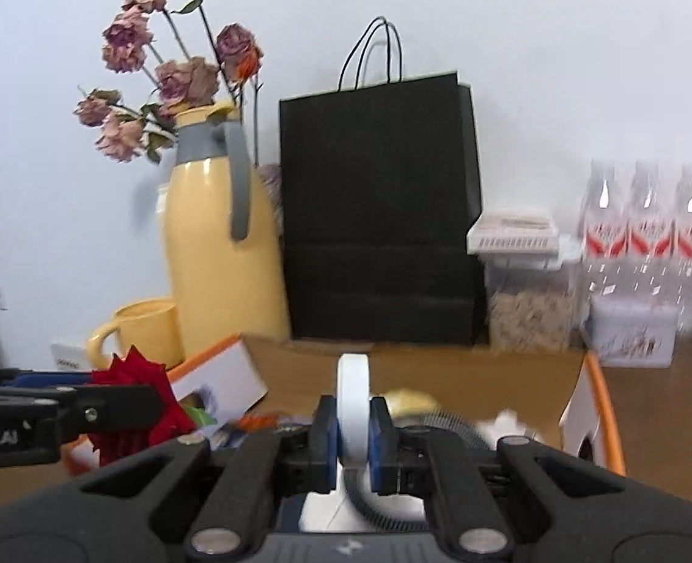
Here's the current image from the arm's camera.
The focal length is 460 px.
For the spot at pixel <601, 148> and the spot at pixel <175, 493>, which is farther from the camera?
the spot at pixel <601, 148>
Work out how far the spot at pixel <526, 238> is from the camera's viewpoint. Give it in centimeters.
44.5 cm
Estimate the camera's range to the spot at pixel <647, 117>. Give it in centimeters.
47.9 cm
